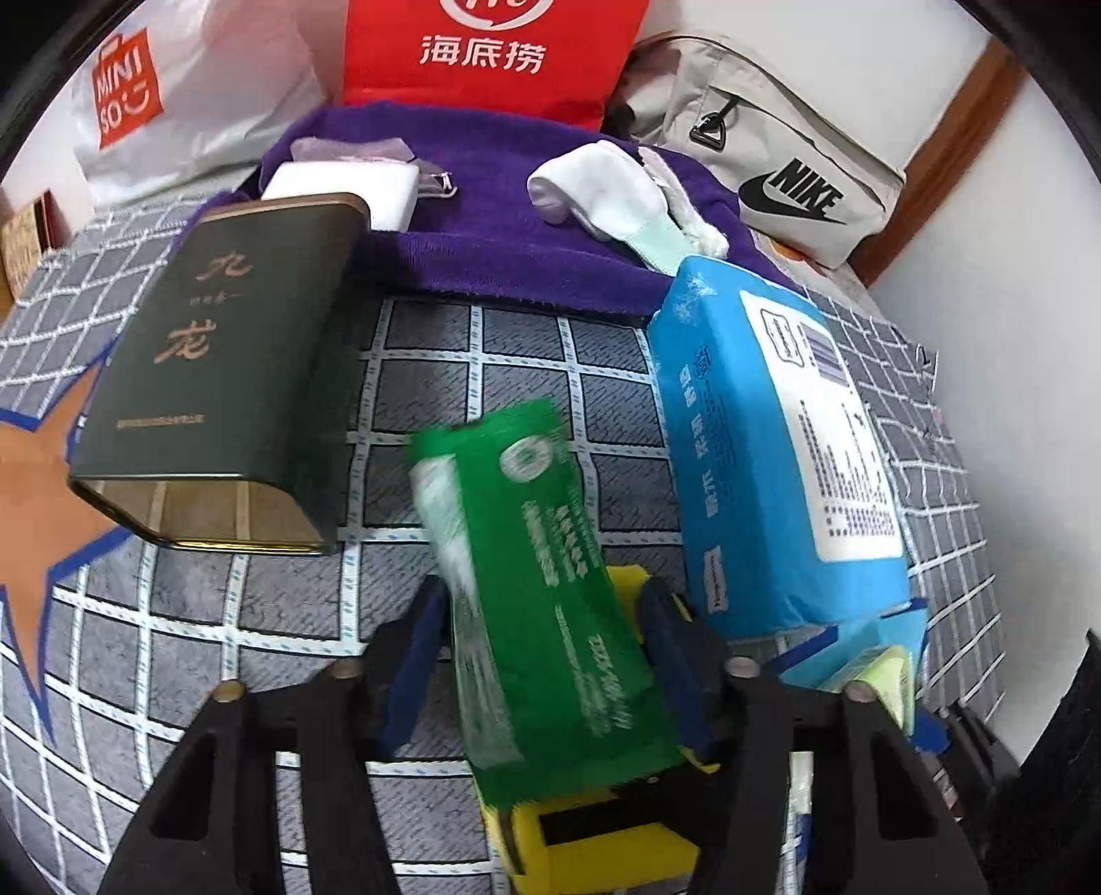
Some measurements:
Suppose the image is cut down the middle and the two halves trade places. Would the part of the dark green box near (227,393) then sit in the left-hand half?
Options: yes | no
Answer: no
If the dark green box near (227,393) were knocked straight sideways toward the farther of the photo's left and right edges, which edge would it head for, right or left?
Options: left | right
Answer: right
